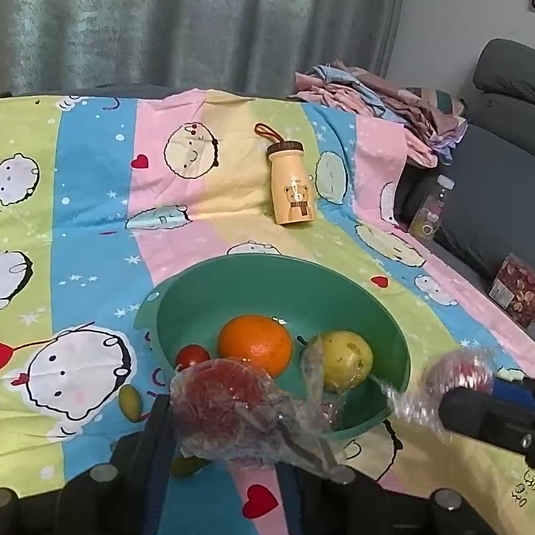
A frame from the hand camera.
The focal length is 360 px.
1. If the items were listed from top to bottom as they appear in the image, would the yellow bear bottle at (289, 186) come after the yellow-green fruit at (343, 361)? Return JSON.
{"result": "no"}
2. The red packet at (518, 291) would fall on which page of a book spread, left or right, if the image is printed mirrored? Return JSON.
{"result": "left"}
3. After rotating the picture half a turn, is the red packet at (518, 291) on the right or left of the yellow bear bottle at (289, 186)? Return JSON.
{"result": "left"}
